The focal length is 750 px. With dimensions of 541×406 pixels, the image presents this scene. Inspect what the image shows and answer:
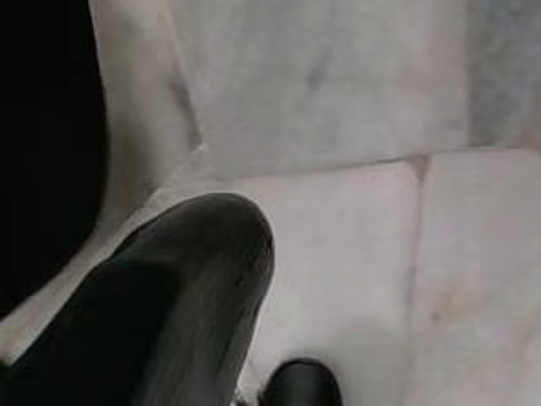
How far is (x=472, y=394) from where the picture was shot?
0.612m

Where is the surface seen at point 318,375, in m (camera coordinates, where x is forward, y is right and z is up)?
(0.626, 0.041, -0.146)

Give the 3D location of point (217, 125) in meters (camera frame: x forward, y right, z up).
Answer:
(0.677, -0.045, 0.068)

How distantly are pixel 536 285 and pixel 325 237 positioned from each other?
0.186 metres

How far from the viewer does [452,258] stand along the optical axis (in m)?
0.624

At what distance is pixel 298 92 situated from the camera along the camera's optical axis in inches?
26.11

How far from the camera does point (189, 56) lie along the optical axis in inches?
27.00

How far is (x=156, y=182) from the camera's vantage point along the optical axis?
0.686 m

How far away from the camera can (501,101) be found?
62.4 cm

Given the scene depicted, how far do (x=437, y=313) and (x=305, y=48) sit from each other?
258 mm

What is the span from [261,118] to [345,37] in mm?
103

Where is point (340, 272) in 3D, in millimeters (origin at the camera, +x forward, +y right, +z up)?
(644, 61, -61)

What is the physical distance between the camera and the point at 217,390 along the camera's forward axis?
3.24 inches

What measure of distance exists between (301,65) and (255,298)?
0.582 m

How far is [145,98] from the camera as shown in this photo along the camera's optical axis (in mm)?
692

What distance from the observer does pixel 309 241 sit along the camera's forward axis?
652 mm

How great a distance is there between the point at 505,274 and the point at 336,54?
24.2cm

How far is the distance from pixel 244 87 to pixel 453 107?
185 mm
